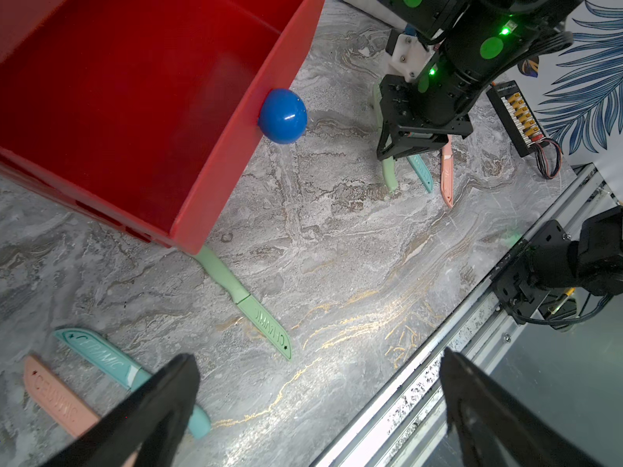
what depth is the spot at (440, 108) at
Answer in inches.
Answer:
~10.3 inches.
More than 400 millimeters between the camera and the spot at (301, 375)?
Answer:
No.
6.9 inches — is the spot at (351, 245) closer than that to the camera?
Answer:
No.
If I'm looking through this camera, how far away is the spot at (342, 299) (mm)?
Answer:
~338 millimeters.
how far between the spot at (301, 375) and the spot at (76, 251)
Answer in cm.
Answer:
~27.0 centimeters.
